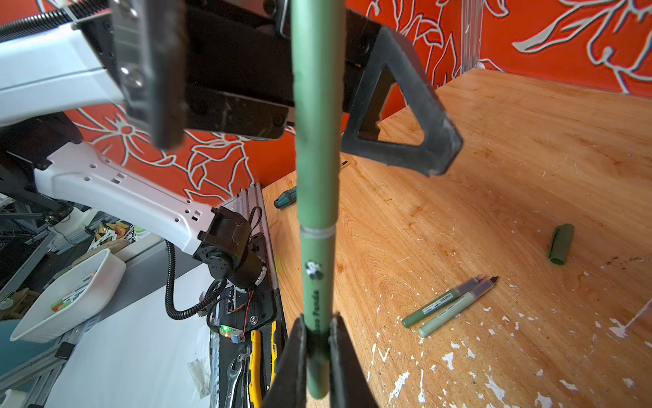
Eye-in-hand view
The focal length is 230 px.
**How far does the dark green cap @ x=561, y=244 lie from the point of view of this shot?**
Approx. 291 mm

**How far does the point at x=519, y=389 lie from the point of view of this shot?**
Approx. 229 mm

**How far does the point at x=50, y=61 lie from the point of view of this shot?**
Approx. 191 mm

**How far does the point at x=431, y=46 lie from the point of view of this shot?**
Approx. 647 mm

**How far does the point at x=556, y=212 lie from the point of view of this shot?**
Approx. 328 mm

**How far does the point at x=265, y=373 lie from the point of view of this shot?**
Approx. 327 mm

